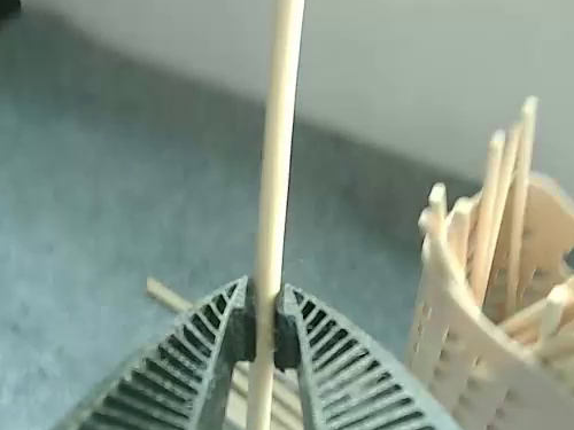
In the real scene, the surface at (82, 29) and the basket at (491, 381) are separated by 608 mm, point to point.
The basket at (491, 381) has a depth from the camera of 203 mm.
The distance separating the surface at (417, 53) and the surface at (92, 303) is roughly 312 mm.
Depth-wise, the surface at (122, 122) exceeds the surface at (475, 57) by 152 mm.
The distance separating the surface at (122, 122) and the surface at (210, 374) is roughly 478 mm.
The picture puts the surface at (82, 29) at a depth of 626 mm.
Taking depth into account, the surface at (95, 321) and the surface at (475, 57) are 337 mm apart.
